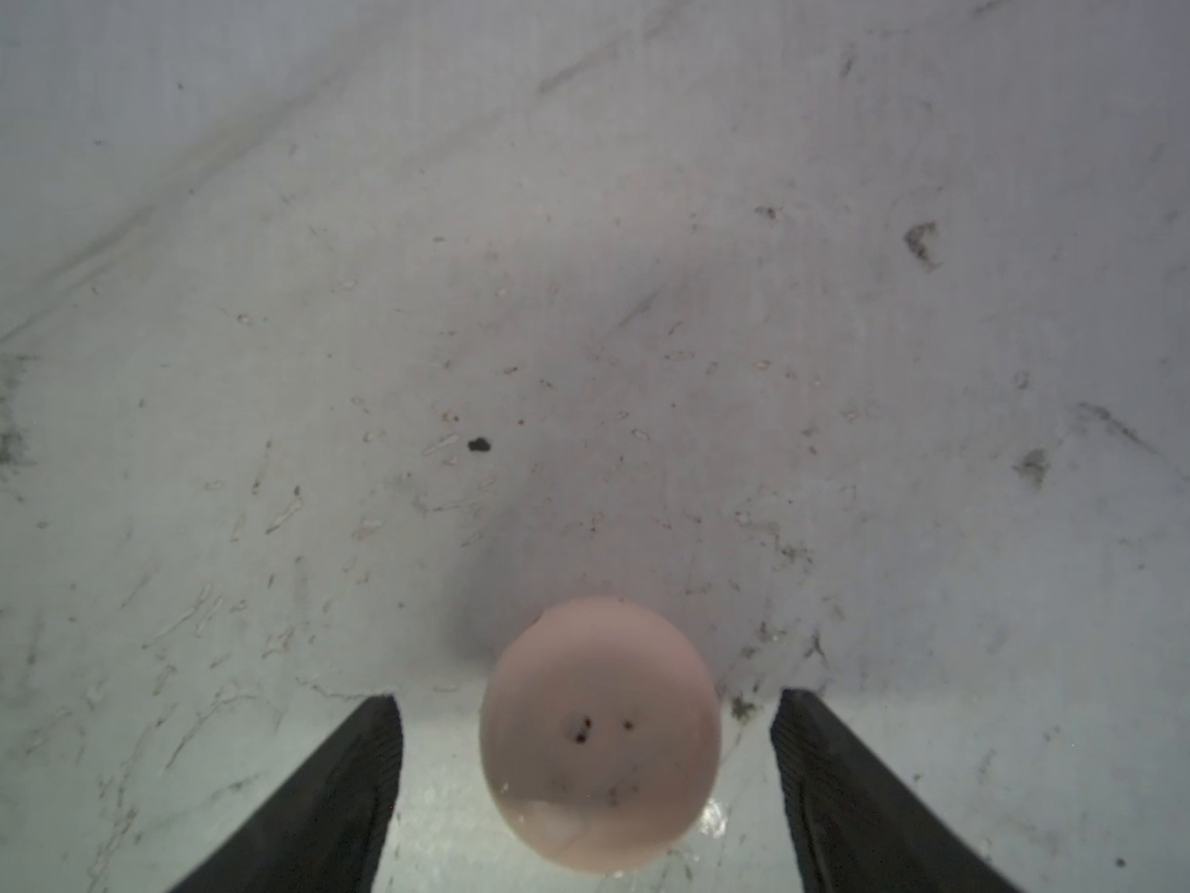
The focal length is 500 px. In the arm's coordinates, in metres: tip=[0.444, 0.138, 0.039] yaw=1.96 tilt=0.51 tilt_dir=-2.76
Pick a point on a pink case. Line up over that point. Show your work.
Pink case: at (601, 735)
Going straight down, the gripper lands at: (586, 722)
Offset right in the picture ≈ 0.002 m
Offset up in the picture ≈ 0.002 m
Picture right, in the arm's axes = (cos(yaw), sin(yaw)) = (cos(1.96), sin(1.96)) = (-0.379, 0.925)
Picture up, in the arm's axes = (-sin(yaw), cos(yaw)) = (-0.925, -0.379)
Move = offset right × picture right + offset up × picture up = 0.002 × (-0.379, 0.925) + 0.002 × (-0.925, -0.379) = (-0.003, 0.001) m
Target = tip + move = (0.444, 0.138) + (-0.003, 0.001) = (0.441, 0.139) m
Distance to move = √((-0.003)² + 0.001²) = 0.003 m
Lined up already (within 0.02 m)? 0.003 < 0.02, so yes
